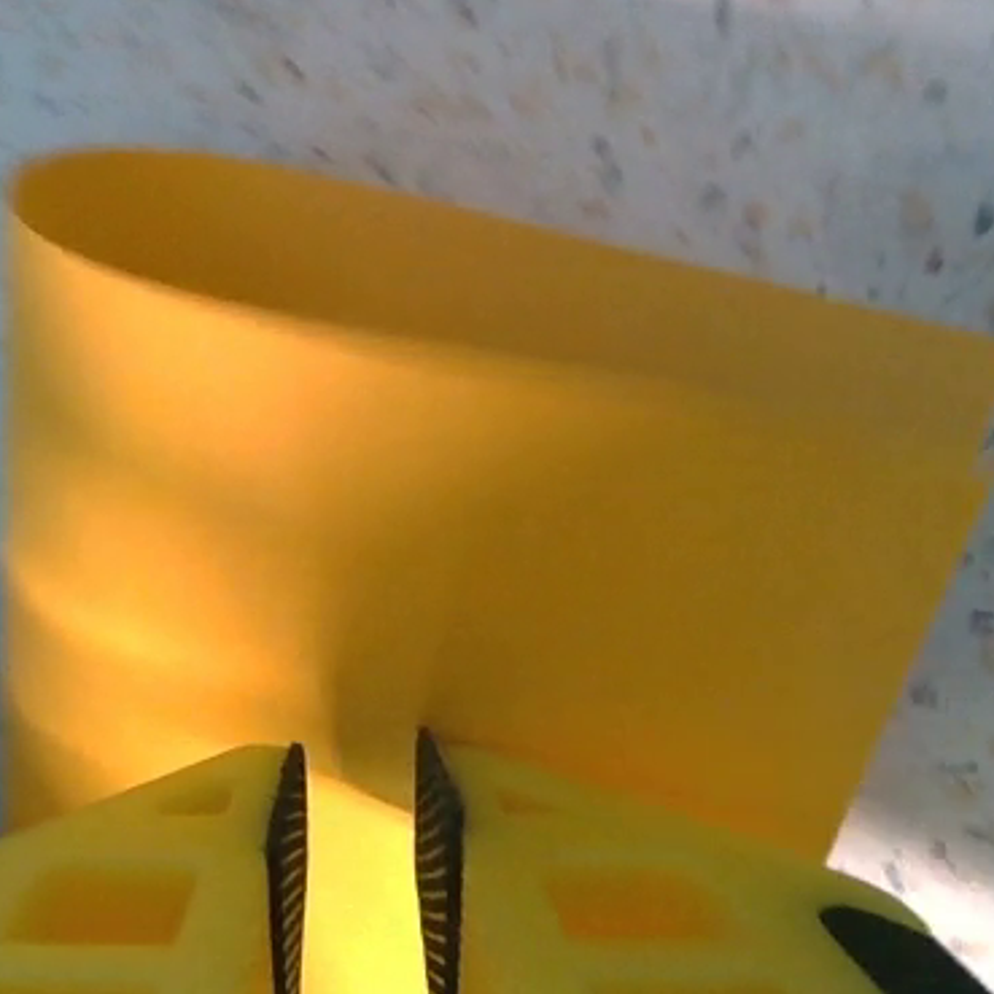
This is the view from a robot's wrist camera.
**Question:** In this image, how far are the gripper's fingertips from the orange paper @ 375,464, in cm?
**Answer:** 3.0

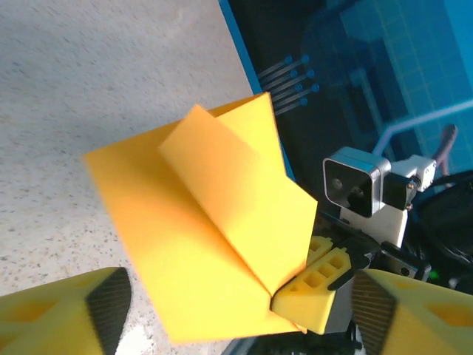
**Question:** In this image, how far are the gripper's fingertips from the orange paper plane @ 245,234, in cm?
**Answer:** 5.6

